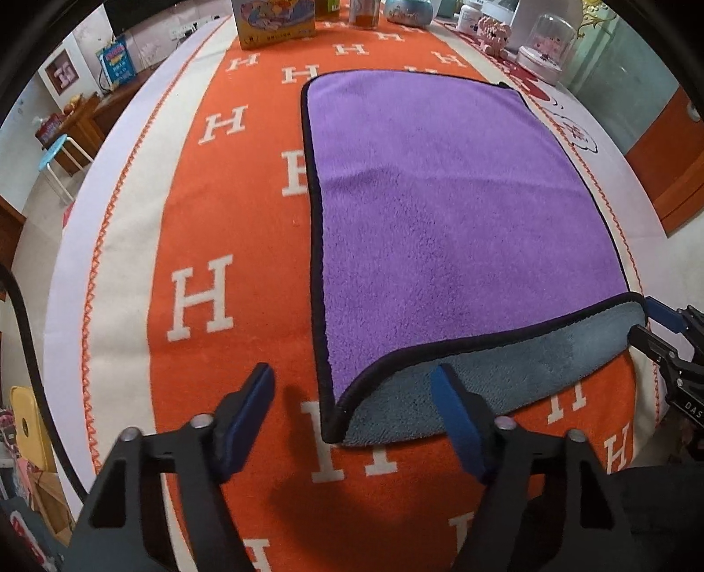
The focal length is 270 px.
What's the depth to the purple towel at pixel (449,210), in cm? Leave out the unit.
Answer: 16.5
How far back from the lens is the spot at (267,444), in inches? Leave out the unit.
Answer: 4.9
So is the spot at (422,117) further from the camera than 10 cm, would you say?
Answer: yep
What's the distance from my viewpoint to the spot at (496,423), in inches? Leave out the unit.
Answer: 2.8
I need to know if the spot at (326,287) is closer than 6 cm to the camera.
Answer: nope
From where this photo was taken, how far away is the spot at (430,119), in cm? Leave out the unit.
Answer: 19.9
